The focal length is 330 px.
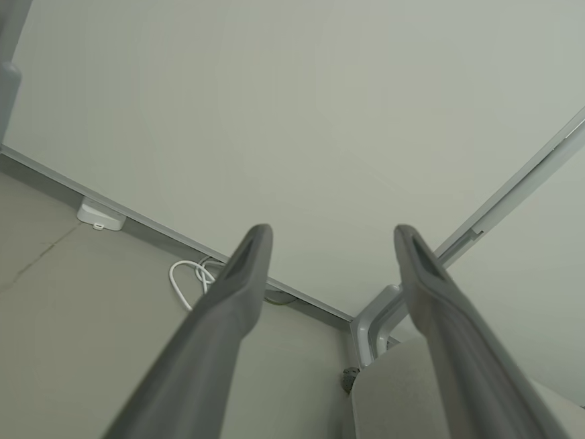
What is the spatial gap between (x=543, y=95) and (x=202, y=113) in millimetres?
716

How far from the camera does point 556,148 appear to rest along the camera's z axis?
67.3 cm

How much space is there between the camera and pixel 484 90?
61.7 centimetres

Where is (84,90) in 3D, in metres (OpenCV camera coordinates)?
(-0.389, -0.244, 0.663)

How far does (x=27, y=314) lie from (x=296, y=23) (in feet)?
2.22

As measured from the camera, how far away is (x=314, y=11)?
570 millimetres

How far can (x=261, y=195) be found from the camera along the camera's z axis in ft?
2.50

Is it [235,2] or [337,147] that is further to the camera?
[337,147]

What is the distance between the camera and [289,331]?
0.89 metres

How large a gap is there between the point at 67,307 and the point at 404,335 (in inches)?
32.93

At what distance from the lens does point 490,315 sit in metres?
0.94

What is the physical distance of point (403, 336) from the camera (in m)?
0.97

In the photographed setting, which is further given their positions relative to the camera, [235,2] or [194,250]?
[194,250]

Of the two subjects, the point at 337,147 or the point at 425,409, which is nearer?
the point at 425,409

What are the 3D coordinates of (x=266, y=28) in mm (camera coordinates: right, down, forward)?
(-47, -345, 590)

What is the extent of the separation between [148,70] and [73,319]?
467mm

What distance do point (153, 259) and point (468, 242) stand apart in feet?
2.59

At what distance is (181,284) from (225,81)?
0.47m

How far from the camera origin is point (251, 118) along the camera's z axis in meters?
0.67

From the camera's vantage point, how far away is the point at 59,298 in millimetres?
644

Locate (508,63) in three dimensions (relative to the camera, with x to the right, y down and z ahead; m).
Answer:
(0.433, -0.317, 0.587)

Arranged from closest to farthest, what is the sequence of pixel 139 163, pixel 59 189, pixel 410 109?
pixel 410 109
pixel 139 163
pixel 59 189

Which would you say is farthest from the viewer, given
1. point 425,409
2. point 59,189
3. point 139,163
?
point 59,189
